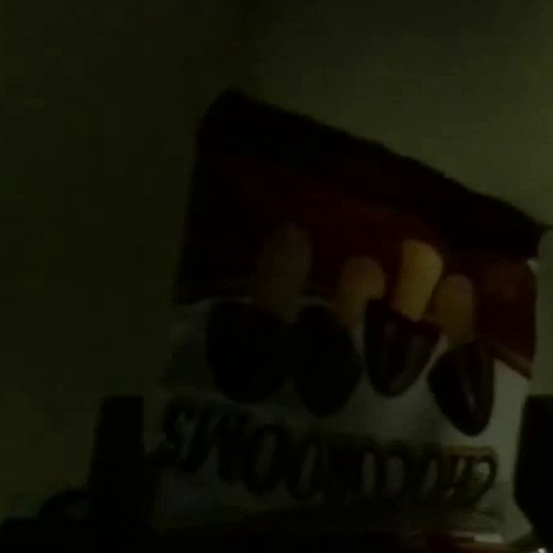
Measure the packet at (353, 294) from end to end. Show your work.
True size ≈ 7.1 cm
Edges: (320, 520), (375, 144)
Apparent size = √((375 - 320)² + (520 - 144)²) = 380 px
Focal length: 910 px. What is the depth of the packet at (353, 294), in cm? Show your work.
Depth = focal length × true size / apparent size = 910 × 7.1 / 380 = 17.0 cm
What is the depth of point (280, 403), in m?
0.167
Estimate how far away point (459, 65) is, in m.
0.196
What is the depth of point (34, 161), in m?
0.255
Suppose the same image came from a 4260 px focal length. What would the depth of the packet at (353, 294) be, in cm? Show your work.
Depth = focal length × true size / apparent size = 4260 × 7.1 / 380 = 79.6 cm
